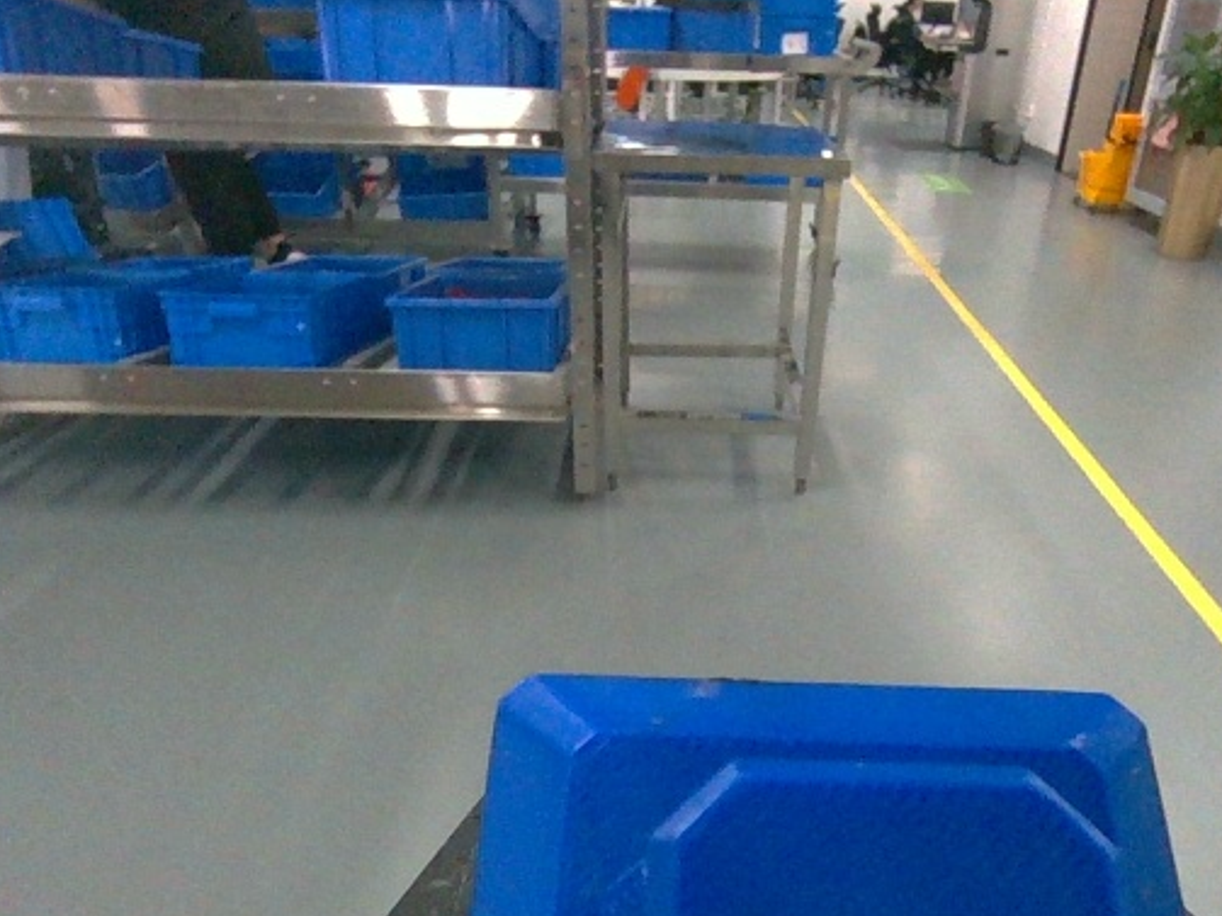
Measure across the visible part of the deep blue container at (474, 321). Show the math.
Physical size ≈ 34.9 cm
Opposite edges: (394, 321), (562, 321)
Apparent size = 562 − 394 = 168 px
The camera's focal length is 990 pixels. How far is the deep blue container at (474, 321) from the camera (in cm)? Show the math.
Distance = focal length × physical size ÷ apparent size = 990 × 34.9 ÷ 168 = 205.7 cm
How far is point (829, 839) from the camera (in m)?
0.063
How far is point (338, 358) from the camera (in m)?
2.225
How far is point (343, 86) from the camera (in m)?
1.763
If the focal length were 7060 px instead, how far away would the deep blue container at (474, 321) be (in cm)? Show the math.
Distance = focal length × physical size ÷ apparent size = 7060 × 34.9 ÷ 168 = 1466.6 cm
